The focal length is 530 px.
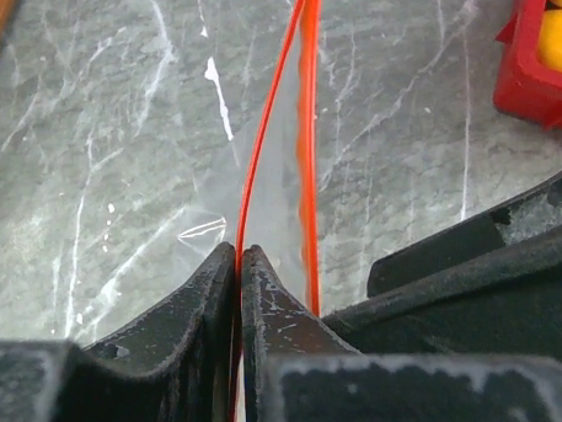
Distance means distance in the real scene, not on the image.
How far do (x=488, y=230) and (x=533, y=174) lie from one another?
292 mm

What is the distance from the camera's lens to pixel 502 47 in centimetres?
45.6

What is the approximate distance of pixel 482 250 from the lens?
0.17 meters

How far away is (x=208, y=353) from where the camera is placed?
0.08m

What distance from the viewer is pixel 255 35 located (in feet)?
1.44

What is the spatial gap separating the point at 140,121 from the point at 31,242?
12.3 cm

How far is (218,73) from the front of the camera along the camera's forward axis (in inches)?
16.87

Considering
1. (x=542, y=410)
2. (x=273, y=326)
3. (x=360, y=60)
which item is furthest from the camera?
(x=360, y=60)

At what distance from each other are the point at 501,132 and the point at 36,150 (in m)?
0.37

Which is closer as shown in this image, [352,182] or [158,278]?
[158,278]

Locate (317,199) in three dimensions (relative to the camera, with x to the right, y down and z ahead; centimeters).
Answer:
(2.8, -0.9, 41.0)

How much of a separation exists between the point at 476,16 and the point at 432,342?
429 millimetres

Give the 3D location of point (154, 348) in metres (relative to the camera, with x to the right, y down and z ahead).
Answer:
(-0.018, 0.020, 0.077)

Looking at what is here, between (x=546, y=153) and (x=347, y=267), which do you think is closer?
(x=347, y=267)

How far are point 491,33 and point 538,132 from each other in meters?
0.10

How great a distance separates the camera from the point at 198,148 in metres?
0.41

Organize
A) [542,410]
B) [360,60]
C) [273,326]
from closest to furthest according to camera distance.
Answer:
1. [542,410]
2. [273,326]
3. [360,60]

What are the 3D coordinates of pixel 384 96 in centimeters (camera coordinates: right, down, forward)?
(8.4, -9.4, 43.6)

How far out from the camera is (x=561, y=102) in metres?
0.40

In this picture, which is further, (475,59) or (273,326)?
(475,59)

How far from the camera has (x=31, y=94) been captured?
41.1 centimetres

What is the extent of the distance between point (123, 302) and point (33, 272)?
0.07m

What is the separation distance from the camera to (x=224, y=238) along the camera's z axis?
0.40 m
